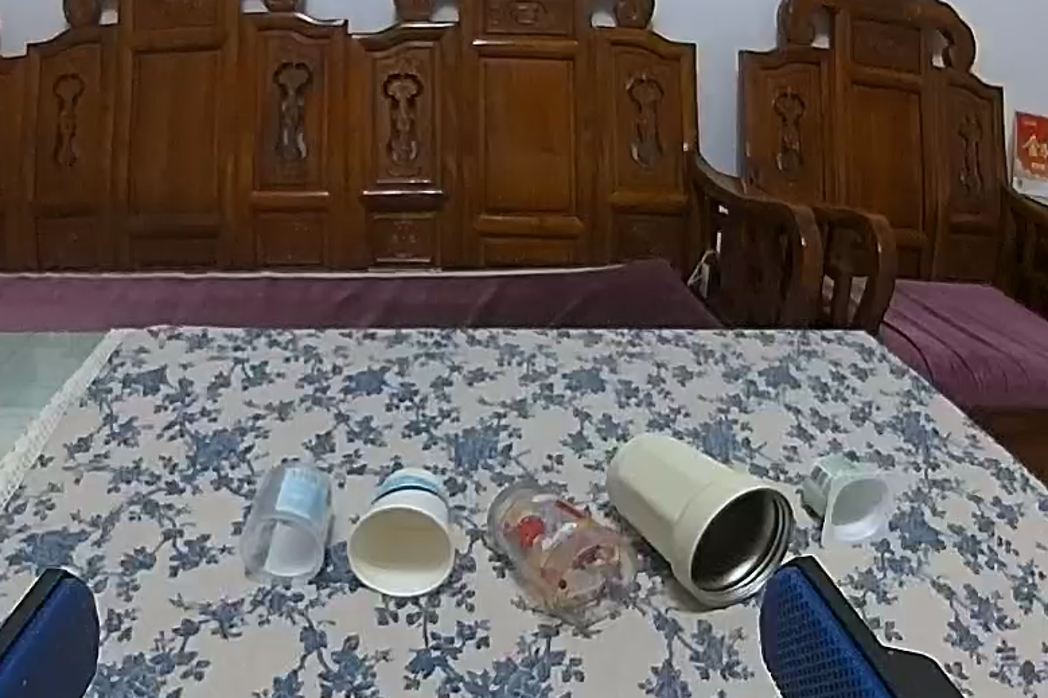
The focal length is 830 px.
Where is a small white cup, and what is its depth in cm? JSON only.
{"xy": [848, 498], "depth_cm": 57.9}
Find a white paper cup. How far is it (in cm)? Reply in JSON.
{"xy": [402, 529], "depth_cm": 53.7}
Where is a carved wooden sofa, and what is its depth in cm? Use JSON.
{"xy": [245, 152], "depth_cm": 161.1}
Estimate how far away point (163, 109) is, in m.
1.596
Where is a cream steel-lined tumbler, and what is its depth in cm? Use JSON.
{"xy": [698, 515], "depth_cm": 50.8}
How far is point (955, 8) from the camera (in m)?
1.539
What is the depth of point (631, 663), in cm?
48.0
